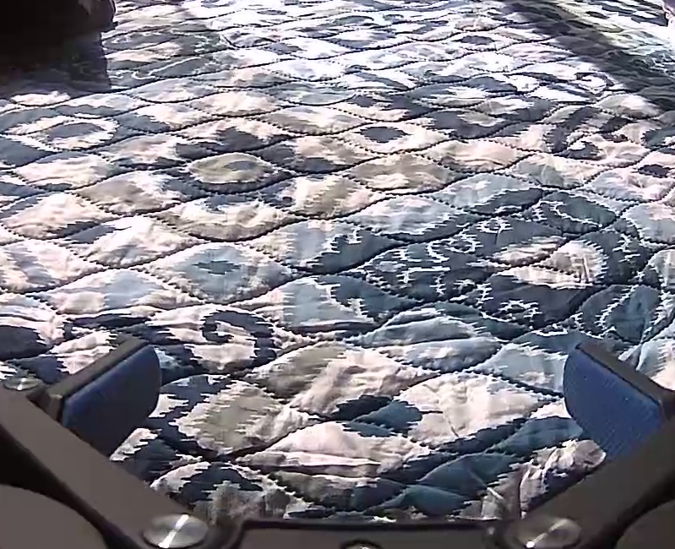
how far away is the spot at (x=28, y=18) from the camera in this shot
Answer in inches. around 21.7 in
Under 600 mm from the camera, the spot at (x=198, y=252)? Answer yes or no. yes
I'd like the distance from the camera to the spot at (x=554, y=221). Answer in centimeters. around 38.8 cm
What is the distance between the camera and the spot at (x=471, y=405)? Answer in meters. around 0.289 m
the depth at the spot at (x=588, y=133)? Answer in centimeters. around 46.9 cm
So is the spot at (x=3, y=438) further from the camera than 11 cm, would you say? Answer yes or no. no
